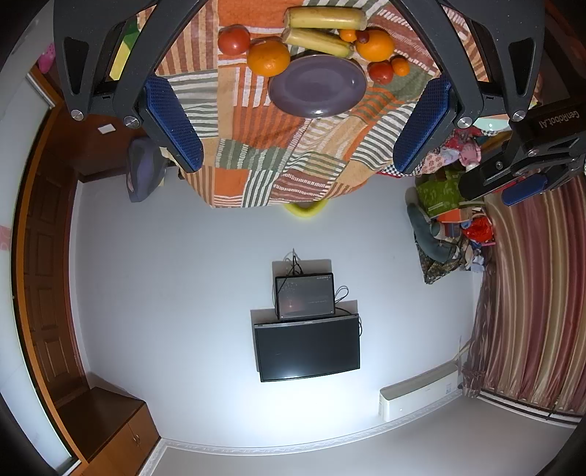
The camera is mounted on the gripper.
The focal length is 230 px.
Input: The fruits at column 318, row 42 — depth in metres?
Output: 0.25 m
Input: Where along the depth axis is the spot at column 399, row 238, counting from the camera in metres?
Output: 1.69 m
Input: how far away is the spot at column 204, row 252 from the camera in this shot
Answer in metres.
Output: 1.46 m
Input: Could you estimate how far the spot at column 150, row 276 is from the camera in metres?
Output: 1.37 m
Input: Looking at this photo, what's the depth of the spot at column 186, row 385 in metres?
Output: 1.27 m
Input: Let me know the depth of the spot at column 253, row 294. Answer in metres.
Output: 1.47 m
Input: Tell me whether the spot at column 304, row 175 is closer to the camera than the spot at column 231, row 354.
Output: yes
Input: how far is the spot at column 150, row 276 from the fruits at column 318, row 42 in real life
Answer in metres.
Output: 1.69 m
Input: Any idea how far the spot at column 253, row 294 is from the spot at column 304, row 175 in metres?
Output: 1.00 m
